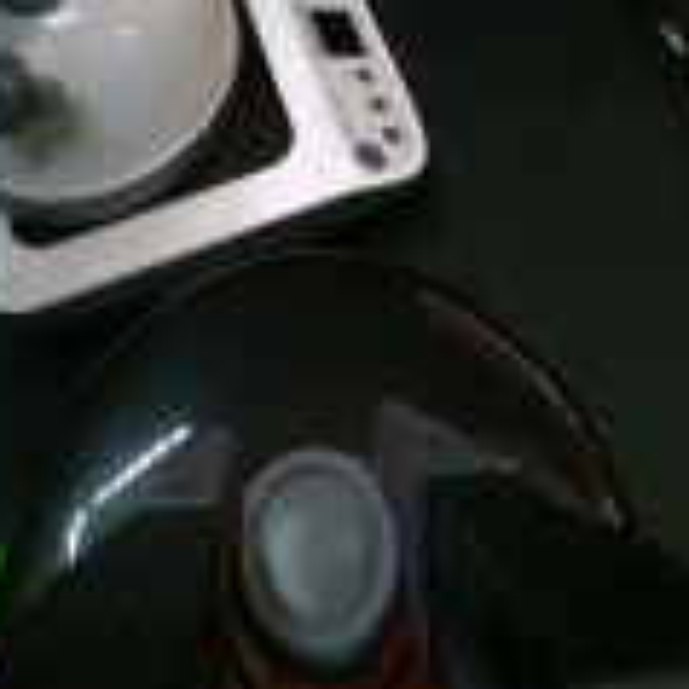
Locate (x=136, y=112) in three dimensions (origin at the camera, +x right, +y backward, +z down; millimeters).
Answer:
(-79, -337, -66)

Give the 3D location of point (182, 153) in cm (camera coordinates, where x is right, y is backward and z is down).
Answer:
(-6.4, -35.5, -5.7)

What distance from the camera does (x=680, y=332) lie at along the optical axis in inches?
14.59

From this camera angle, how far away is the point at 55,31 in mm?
314

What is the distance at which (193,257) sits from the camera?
1.146 ft

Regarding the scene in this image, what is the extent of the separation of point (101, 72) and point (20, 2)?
33 millimetres

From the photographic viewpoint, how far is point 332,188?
364 millimetres

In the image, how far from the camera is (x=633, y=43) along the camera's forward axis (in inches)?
17.80

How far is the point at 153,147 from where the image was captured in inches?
13.61

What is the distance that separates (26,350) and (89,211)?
0.053m

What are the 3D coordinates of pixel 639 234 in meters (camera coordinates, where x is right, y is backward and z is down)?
(0.126, -0.395, -0.036)

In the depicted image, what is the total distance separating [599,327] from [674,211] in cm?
6.3

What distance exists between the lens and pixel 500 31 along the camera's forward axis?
456mm

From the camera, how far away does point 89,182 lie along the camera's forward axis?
0.339 meters

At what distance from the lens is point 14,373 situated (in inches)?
13.98

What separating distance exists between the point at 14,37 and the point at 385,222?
0.537ft
